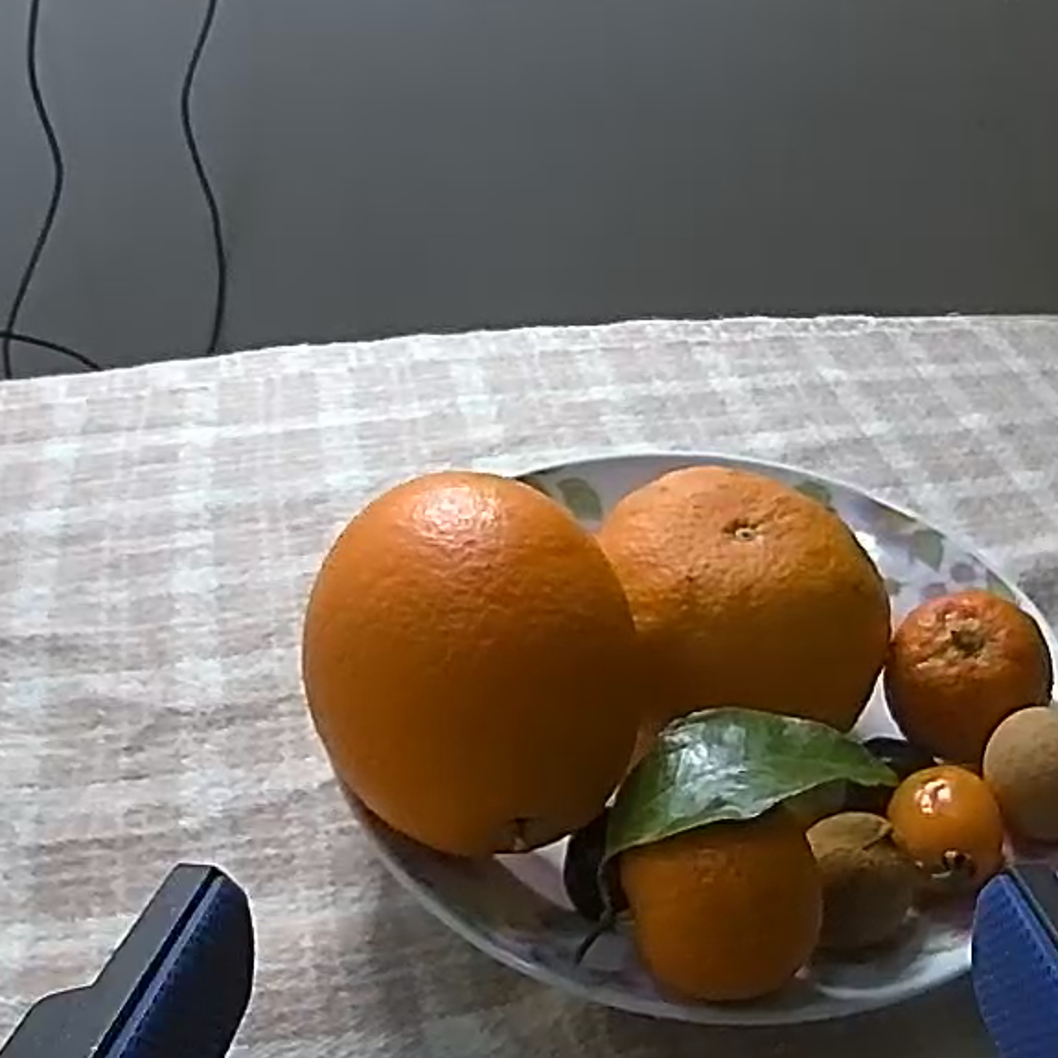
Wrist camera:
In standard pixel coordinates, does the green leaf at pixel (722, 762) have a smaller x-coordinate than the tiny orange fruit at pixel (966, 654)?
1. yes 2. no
1
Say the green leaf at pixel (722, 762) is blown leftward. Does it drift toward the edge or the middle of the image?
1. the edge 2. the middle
2
